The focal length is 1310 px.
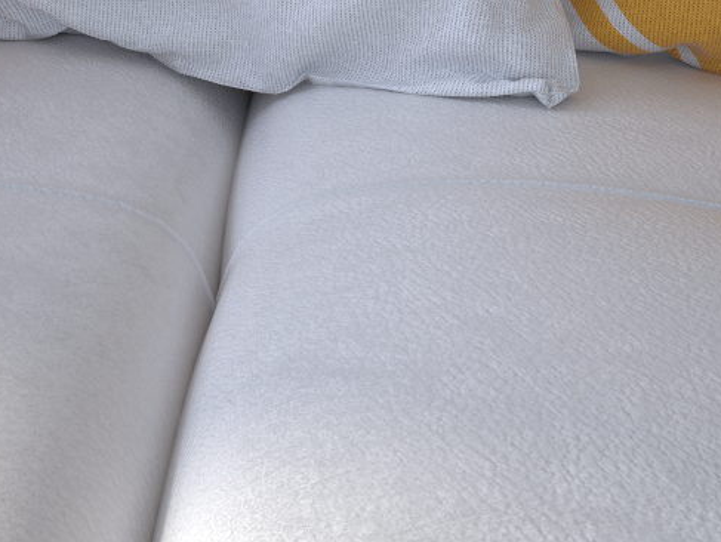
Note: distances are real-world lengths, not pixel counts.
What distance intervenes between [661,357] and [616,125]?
12.4 inches

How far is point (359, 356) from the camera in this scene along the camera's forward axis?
0.61 m

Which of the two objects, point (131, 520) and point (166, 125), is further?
point (166, 125)

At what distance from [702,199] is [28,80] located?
0.48 meters

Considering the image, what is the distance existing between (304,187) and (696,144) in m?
0.26

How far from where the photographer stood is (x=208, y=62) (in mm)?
1001

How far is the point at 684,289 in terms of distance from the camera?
2.16 feet

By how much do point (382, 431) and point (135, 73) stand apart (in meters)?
0.52

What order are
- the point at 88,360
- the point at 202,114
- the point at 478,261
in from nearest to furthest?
the point at 88,360 → the point at 478,261 → the point at 202,114

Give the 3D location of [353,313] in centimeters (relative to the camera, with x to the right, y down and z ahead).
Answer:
(0, 2, 65)

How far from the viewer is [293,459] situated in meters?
0.55

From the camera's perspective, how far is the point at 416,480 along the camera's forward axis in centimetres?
52

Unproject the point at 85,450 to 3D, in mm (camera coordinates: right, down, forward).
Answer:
(-121, 79, 582)

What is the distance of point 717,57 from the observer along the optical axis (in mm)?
974

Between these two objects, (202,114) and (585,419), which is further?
(202,114)

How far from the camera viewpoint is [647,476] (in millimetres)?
528

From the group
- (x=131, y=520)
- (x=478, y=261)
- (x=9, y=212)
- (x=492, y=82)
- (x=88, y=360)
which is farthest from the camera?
(x=492, y=82)

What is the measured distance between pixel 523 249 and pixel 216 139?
1.15 ft

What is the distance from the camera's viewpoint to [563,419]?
21.9 inches

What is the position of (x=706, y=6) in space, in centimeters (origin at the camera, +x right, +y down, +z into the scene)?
(25, -19, 94)

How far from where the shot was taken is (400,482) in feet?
1.72

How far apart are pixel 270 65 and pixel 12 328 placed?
395mm

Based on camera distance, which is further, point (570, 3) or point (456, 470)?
point (570, 3)
